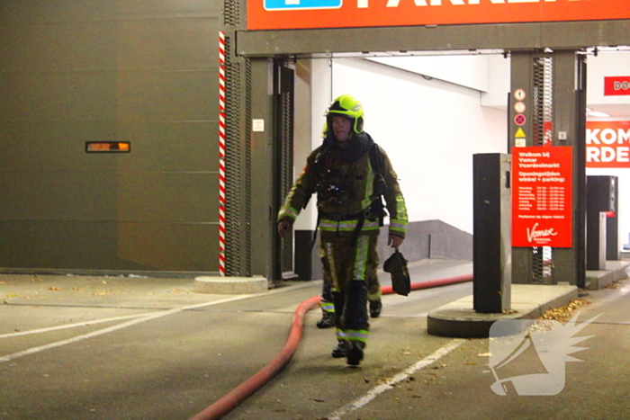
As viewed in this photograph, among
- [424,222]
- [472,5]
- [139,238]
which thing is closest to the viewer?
[472,5]

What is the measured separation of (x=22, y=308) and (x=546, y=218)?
670cm

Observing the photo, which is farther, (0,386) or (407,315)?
(407,315)

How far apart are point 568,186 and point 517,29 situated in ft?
7.10

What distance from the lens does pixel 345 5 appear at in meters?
12.0

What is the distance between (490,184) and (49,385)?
444cm

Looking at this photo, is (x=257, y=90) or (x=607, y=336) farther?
(x=257, y=90)

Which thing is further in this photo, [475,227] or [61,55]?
[61,55]

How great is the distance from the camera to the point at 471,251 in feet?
69.0

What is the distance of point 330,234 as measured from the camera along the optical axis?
275 inches

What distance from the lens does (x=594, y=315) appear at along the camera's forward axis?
9875 millimetres

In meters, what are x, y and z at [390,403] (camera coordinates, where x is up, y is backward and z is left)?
(-1.22, -5.61, -0.47)

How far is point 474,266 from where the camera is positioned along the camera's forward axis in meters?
8.54

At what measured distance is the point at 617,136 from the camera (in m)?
23.2

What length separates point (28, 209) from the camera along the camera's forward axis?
1416cm

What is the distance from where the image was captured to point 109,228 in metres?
13.9

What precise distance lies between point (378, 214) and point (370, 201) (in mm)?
121

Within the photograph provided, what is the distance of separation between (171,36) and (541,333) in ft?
25.5

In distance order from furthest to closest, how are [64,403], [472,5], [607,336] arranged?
[472,5]
[607,336]
[64,403]

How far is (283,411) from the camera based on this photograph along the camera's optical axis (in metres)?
5.42

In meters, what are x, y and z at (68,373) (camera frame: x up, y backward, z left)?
(-1.20, -6.49, 1.80)

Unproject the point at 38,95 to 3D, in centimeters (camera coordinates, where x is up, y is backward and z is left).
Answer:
(181, -1405, 438)

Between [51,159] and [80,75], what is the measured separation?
140 centimetres
